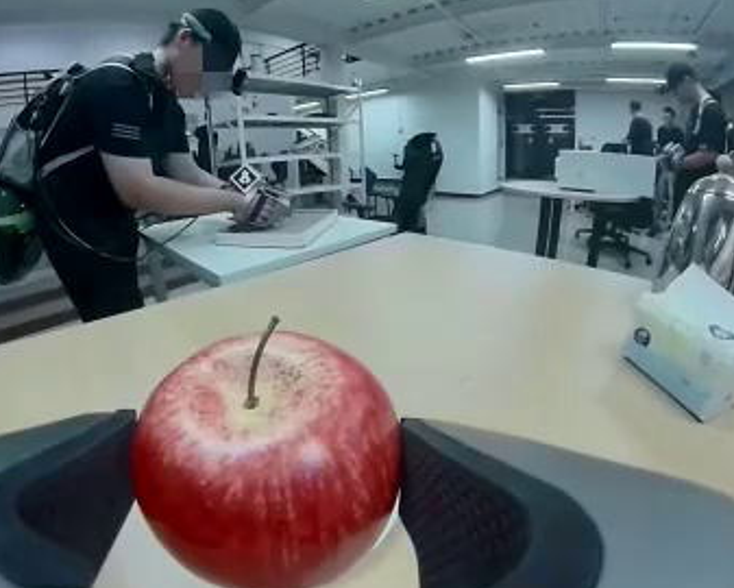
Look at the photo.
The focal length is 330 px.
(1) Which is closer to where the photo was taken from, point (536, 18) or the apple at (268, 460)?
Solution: apple at (268, 460)
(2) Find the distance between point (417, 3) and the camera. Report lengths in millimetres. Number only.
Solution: 3281
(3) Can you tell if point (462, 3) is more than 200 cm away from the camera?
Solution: yes
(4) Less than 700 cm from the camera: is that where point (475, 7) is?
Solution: yes
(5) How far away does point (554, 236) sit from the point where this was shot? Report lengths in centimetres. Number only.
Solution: 252.0
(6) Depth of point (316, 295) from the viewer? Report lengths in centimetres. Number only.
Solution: 54.2
